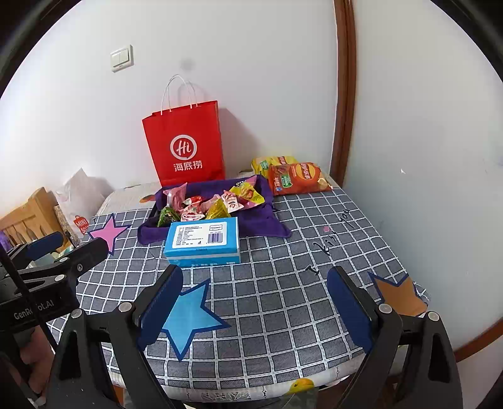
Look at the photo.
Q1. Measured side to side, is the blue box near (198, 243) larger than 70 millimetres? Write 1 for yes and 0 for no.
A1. 1

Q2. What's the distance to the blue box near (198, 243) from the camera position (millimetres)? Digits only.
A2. 371

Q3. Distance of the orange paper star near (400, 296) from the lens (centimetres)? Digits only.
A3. 29.3

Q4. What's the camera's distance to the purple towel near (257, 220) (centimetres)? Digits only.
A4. 44.8

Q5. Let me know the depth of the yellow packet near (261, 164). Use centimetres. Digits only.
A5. 64.0

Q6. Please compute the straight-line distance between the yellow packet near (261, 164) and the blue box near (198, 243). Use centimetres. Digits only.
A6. 37.7

